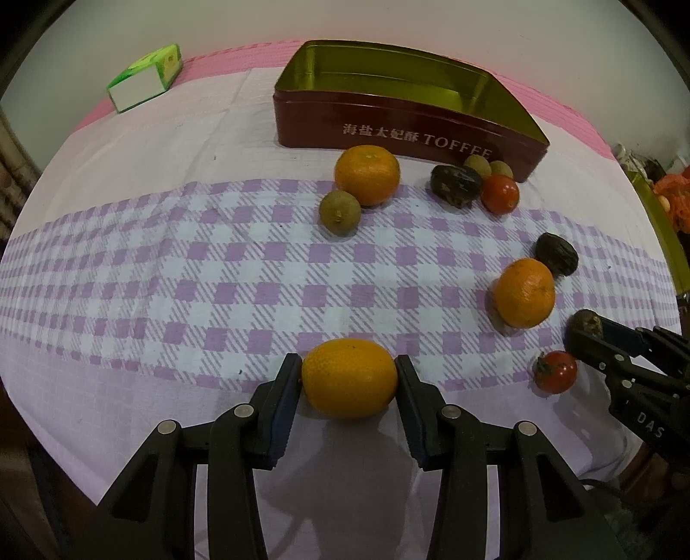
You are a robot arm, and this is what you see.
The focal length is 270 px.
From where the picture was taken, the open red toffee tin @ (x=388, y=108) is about 14.6 cm away.
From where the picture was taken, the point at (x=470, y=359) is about 13.3 cm away.
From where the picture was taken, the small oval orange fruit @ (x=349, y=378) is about 9.7 cm away.
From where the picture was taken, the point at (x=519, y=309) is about 12.2 cm away.
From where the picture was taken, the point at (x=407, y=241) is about 15.8 cm away.
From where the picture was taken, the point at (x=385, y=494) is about 10.3 cm away.
